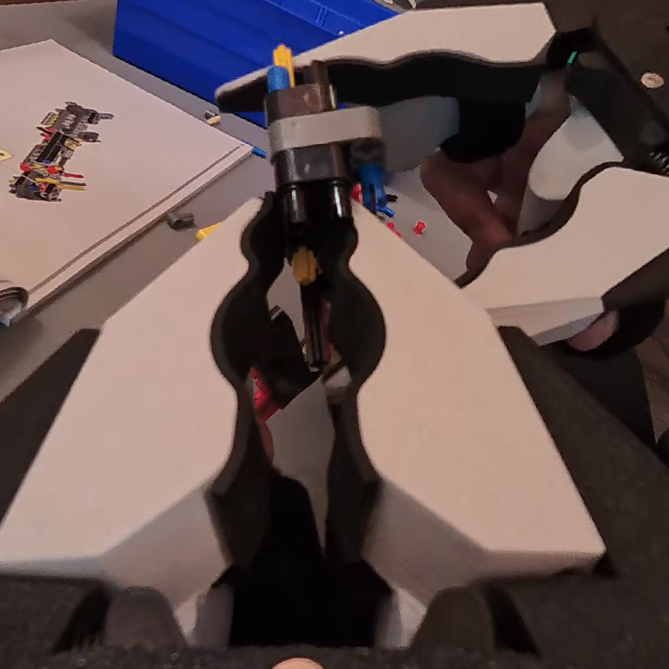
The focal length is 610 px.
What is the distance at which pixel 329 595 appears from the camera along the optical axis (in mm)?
235

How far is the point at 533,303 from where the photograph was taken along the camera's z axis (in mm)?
140

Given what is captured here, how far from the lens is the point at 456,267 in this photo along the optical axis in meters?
0.479

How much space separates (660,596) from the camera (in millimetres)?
66

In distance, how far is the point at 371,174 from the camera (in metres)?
0.126

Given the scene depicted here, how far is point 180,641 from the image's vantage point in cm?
5.9

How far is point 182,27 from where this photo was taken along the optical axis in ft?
1.574
